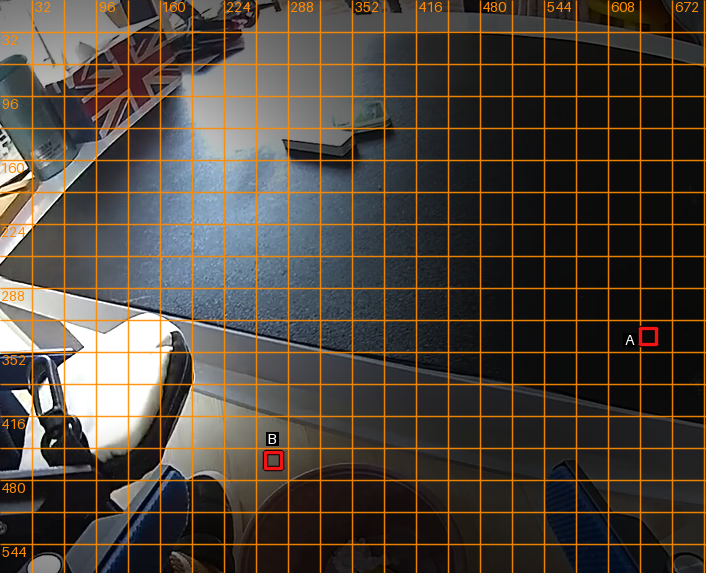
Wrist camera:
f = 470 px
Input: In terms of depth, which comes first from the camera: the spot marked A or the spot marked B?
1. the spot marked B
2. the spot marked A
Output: 2
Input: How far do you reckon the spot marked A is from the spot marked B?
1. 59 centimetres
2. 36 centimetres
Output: 1
